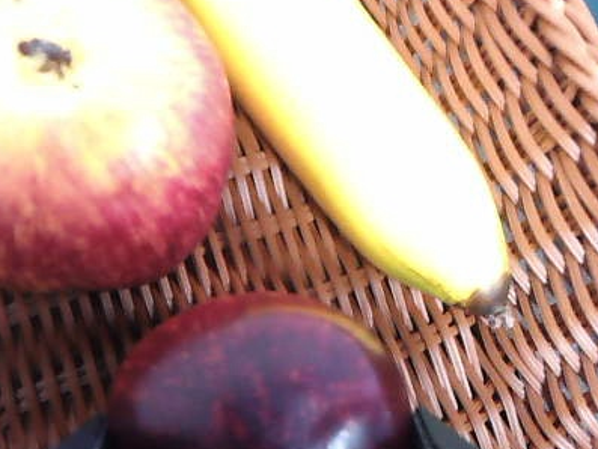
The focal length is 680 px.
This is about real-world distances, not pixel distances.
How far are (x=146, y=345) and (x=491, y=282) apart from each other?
3.26 inches

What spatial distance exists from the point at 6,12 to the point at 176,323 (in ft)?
0.23

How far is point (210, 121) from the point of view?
141mm

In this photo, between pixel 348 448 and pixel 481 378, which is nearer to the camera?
pixel 348 448

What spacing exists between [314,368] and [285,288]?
8.4 centimetres

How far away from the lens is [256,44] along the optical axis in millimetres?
167

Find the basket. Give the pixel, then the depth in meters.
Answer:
(585, 207), 0.163 meters

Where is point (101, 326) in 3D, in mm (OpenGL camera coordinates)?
(-52, -27, -178)

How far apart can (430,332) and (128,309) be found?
82 millimetres

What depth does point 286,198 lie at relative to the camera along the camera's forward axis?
19.5 centimetres

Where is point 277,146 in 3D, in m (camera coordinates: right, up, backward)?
(-0.006, 0.020, -0.178)

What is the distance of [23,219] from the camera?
0.414 feet

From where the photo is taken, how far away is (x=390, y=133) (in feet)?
0.53

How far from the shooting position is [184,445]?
0.10 metres

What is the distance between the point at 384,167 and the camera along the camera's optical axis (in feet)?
0.53

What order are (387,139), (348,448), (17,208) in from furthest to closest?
(387,139)
(17,208)
(348,448)

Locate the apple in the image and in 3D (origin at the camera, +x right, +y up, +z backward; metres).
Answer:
(62, 115), at (-0.043, 0.020, -0.126)

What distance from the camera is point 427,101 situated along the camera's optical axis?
170 millimetres
